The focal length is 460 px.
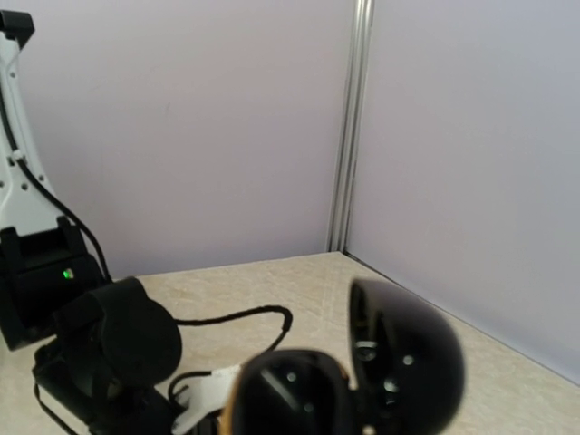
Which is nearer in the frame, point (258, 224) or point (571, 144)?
point (571, 144)

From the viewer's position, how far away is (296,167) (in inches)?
38.94

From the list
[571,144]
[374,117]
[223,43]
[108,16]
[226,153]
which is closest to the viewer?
[571,144]

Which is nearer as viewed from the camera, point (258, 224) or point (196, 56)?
point (196, 56)

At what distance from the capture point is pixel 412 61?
858 mm

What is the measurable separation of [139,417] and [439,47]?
30.37 inches

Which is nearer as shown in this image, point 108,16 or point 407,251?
point 108,16

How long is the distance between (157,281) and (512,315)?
611 mm

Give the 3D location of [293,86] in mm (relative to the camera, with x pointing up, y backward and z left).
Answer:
(268, -927, -16)

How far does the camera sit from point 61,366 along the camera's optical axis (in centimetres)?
28.9

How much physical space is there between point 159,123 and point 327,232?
477 millimetres

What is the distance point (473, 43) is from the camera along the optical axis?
2.403 ft

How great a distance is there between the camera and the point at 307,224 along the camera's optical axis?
3.447 feet

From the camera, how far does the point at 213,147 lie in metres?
0.875

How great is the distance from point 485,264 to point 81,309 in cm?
67.2

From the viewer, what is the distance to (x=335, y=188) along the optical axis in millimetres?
1055

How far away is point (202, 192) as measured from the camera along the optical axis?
2.925 feet

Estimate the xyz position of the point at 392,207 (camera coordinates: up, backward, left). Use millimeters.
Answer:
(22, -939, -221)

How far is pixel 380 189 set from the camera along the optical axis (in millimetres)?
968

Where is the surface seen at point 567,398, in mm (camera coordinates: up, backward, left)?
(-244, -542, -381)

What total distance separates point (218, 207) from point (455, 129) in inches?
18.71

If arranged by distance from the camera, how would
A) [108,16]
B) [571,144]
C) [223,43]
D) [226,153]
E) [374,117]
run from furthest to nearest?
[374,117]
[226,153]
[223,43]
[108,16]
[571,144]

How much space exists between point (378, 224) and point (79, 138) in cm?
61.8
